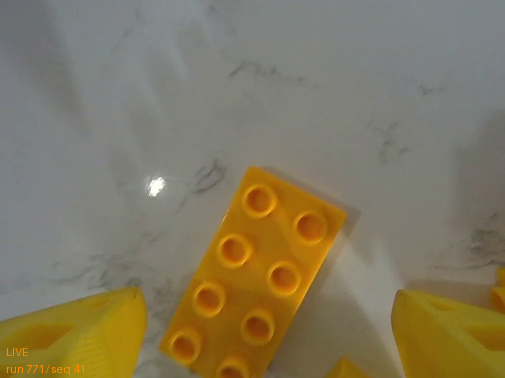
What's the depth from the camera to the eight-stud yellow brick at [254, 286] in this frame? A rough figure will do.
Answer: As far as I can tell, the eight-stud yellow brick at [254, 286] is 4 inches from the camera.
